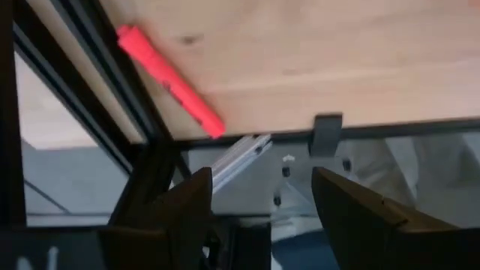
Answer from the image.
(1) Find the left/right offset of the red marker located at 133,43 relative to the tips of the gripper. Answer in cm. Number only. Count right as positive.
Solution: -9.2
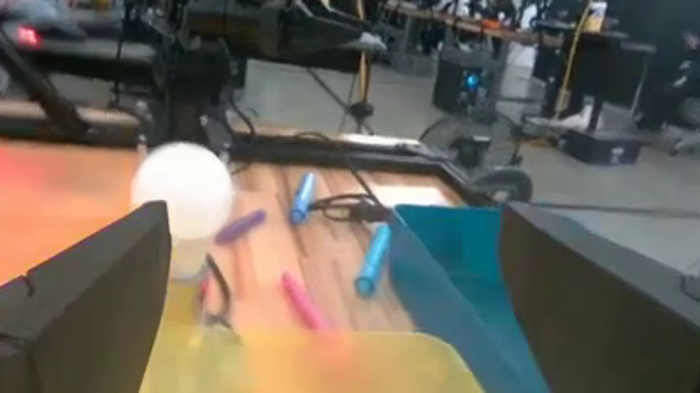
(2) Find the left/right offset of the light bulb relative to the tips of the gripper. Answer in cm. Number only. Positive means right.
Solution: -6.7
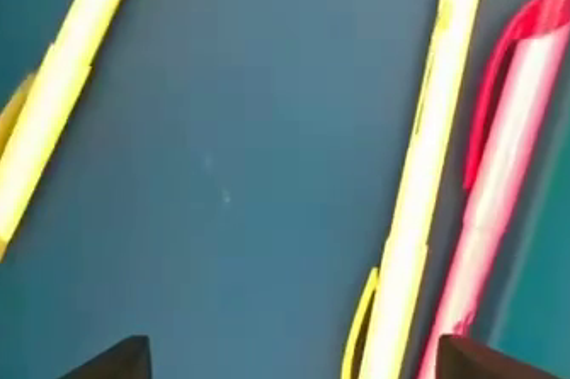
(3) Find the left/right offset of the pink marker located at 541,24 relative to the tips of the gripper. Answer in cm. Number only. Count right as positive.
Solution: +6.3
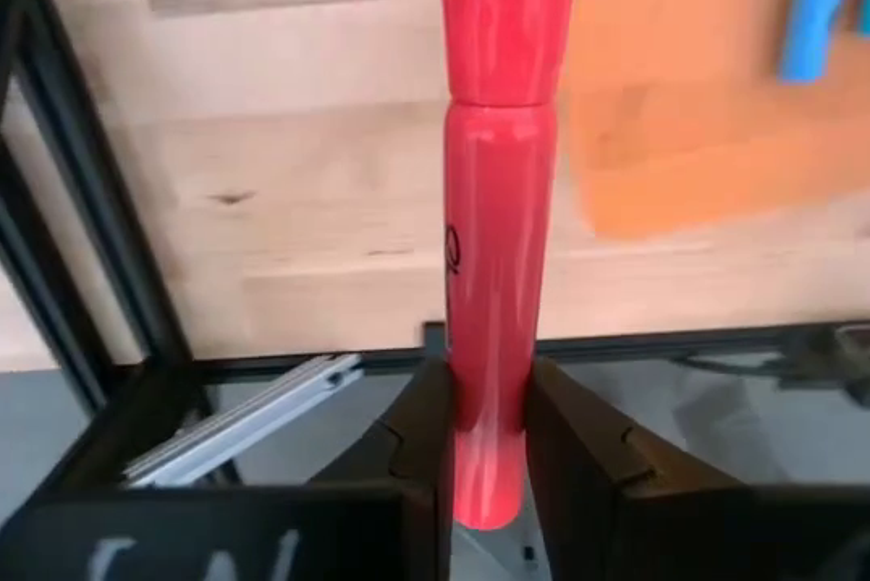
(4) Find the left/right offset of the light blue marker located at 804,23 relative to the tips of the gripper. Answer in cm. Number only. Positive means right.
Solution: +14.9
